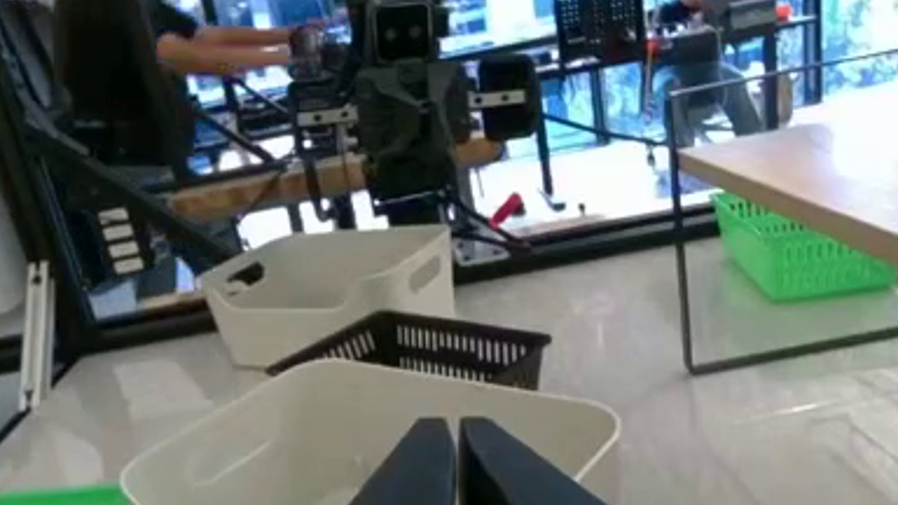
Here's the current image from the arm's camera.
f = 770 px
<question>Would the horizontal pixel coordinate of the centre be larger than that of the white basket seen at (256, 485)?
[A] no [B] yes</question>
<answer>B</answer>
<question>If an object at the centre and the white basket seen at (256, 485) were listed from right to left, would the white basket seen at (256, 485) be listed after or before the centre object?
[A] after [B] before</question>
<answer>A</answer>
